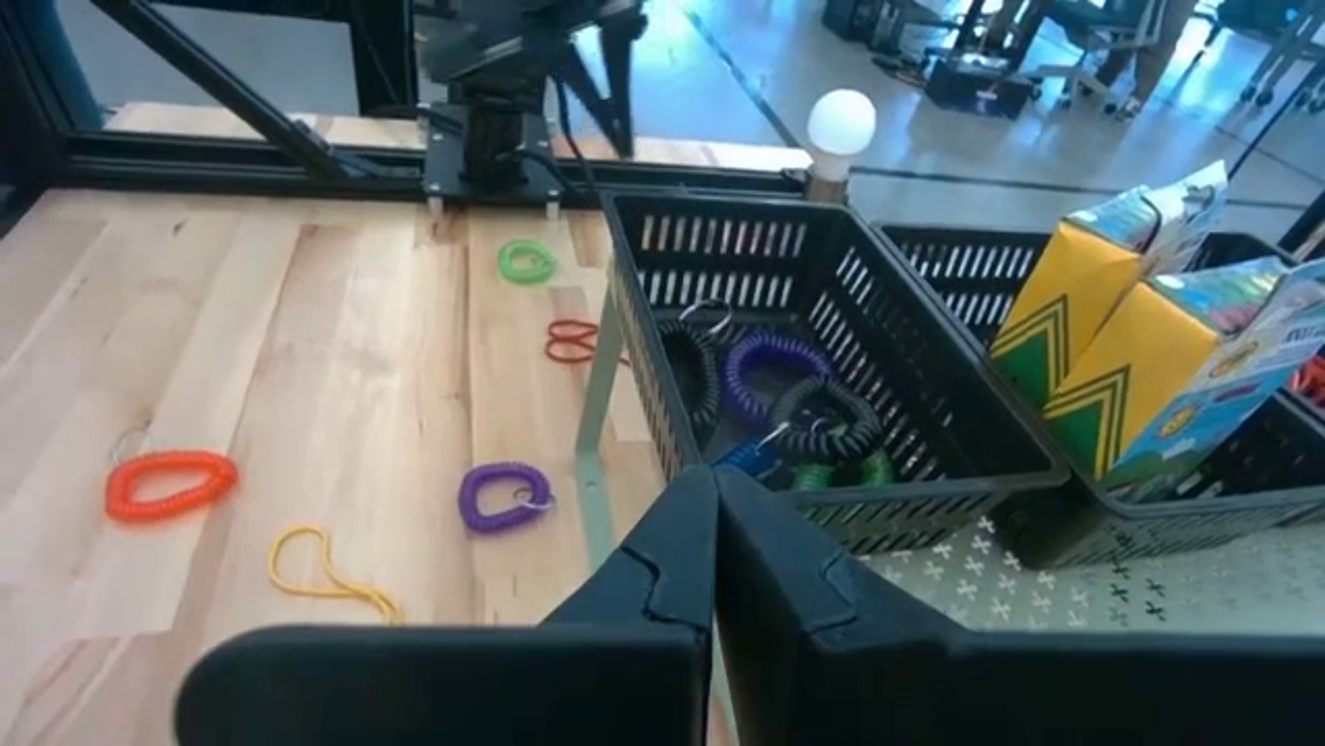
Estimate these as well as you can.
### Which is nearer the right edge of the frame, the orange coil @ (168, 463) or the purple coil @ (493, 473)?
the purple coil

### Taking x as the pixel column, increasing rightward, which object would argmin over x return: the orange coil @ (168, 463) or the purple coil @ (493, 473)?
the orange coil

